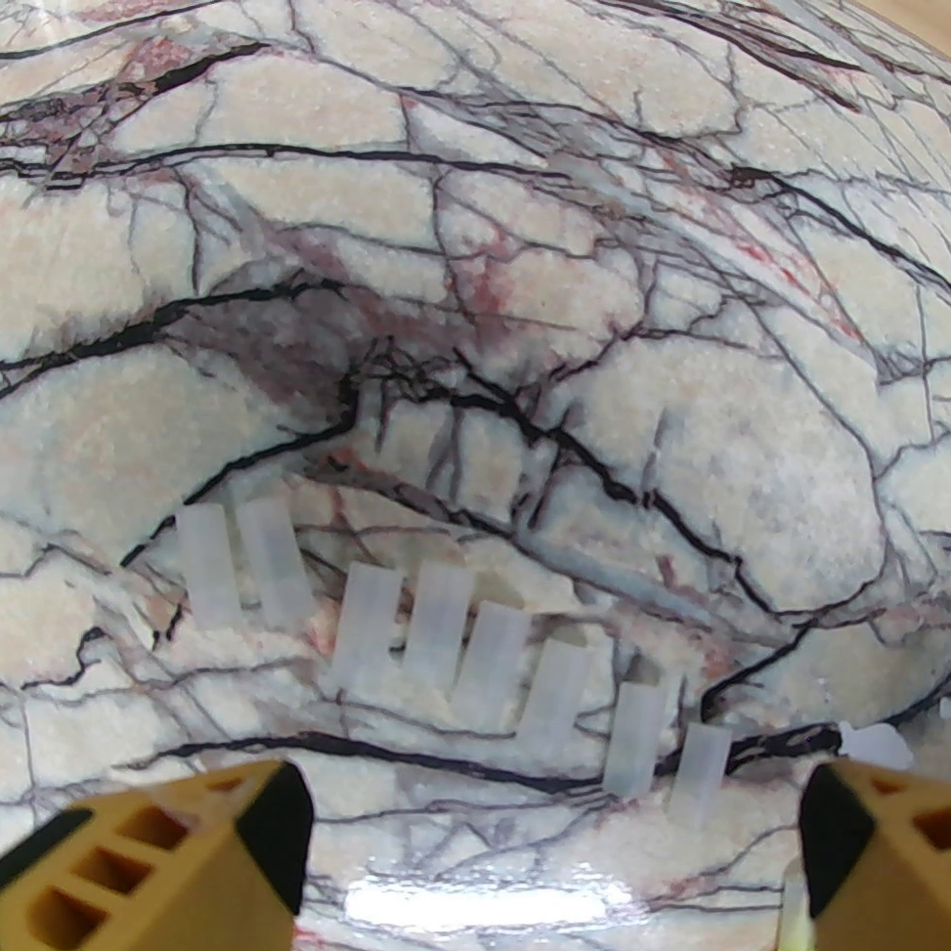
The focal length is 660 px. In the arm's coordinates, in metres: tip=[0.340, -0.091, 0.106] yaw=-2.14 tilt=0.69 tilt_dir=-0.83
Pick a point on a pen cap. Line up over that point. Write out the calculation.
Pen cap: at (796, 932)
Spot straight below the gripper: (454, 696)
Gap right in the image ≈ 0.127 m
Gap up in the image ≈ -0.110 m
Image right, in the arm's axes = (cos(yaw), sin(yaw)) = (cos(-2.14), sin(-2.14)) = (-0.539, -0.842)
Image up, in the arm's axes = (-sin(yaw), cos(yaw)) = (0.842, -0.539)
Move = gap right × image right + gap up × image up = 0.127 × (-0.539, -0.842) + (-0.110) × (0.842, -0.539) = (-0.161, -0.048) m
Target = tip + move = (0.340, -0.091) + (-0.161, -0.048) = (0.179, -0.139) m
Length of the move = √((-0.161)² + (-0.048)²) = 0.168 m
Lined up before the move (within 0.02 m)? 0.168 ≥ 0.02, so no
